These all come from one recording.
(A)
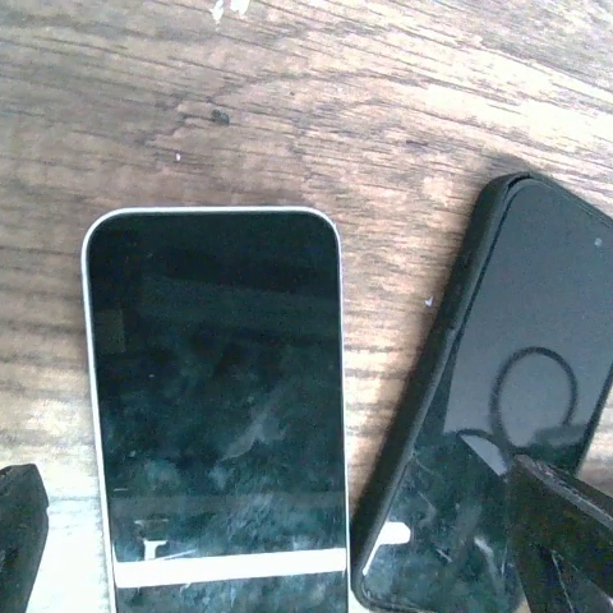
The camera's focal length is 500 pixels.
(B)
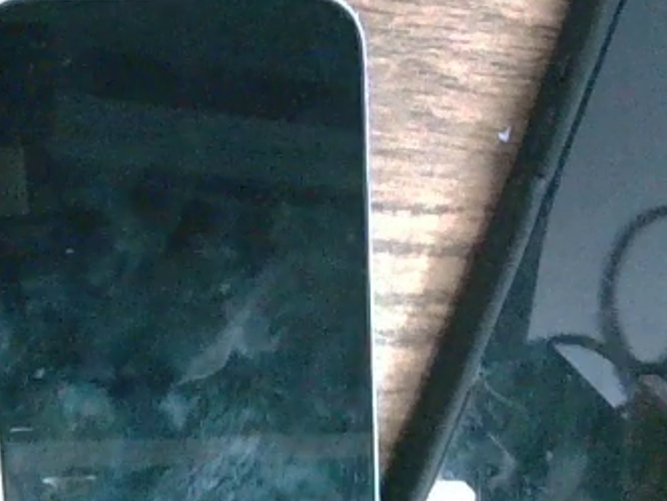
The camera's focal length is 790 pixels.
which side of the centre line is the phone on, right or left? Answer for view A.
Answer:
left
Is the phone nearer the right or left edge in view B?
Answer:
left
